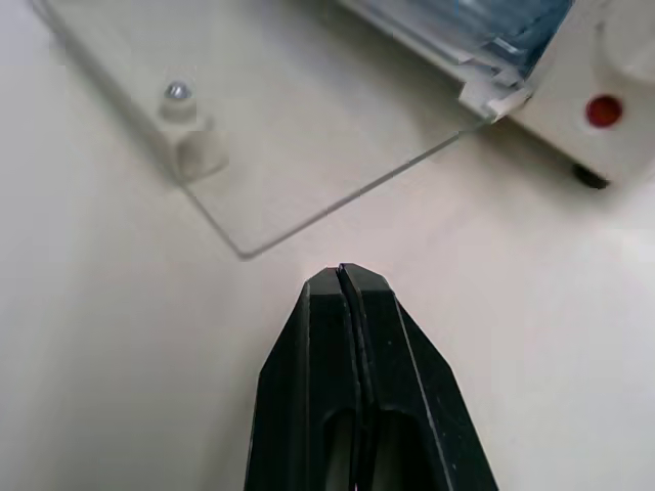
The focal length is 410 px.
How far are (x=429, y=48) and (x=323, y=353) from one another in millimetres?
162

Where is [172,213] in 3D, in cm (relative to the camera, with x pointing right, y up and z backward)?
(-5.7, 1.2, -15.2)

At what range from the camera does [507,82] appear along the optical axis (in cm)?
17.0

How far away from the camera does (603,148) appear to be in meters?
0.154

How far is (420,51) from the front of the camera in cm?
17.9

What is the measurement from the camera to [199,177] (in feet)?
0.525

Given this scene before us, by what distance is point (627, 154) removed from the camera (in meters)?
0.150

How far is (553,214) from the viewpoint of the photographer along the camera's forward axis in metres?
0.174

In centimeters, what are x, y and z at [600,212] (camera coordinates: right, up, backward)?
(12.4, 1.4, -17.8)

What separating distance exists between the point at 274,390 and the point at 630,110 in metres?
0.155

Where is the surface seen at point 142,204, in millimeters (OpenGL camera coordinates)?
(-69, 15, -154)

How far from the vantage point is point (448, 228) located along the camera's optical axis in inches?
6.31

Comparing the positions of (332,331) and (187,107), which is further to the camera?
(187,107)

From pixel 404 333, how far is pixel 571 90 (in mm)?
140

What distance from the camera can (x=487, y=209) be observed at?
0.171m

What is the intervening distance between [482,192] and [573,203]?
0.143 feet

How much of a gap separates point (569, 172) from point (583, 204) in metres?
0.019

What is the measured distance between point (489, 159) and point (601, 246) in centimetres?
6.0

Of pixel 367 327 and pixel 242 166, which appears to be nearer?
pixel 367 327

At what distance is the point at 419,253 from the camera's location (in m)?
0.150

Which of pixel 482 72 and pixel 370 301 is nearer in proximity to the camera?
pixel 370 301
